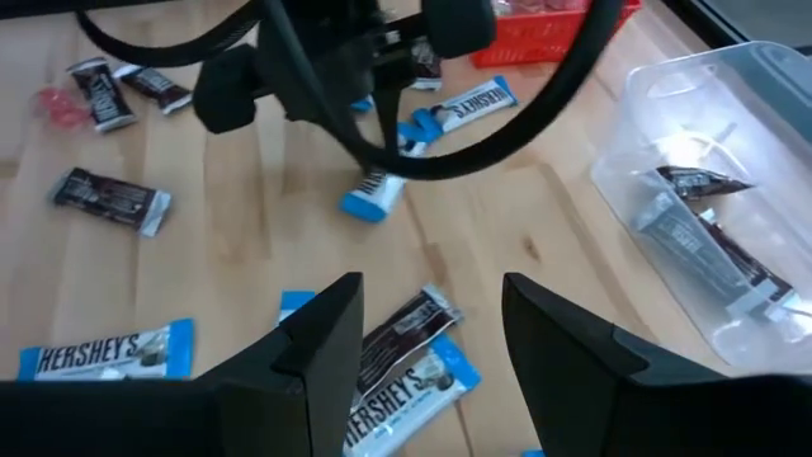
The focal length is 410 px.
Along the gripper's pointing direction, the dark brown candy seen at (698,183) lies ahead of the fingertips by 19.1 centimetres.
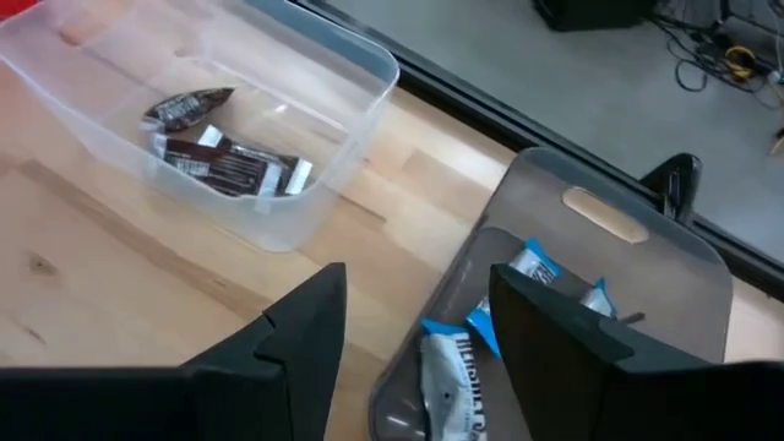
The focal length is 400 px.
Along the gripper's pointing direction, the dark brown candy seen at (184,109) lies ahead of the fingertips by 19.2 centimetres.
